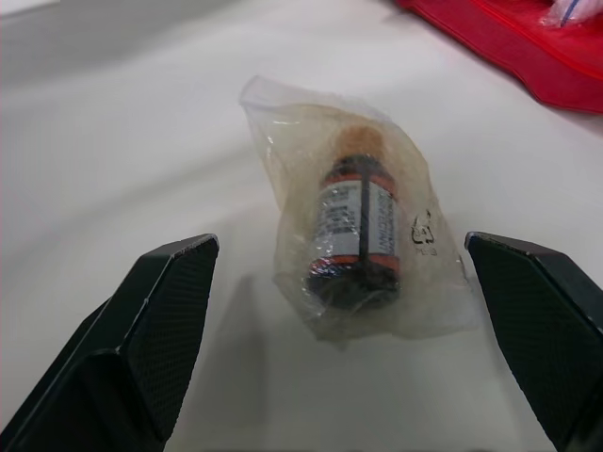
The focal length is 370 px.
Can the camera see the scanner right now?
No
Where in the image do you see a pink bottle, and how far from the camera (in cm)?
No pink bottle in view
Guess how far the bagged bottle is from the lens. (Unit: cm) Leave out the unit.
9.5
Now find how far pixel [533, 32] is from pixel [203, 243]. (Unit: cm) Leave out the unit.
19.3
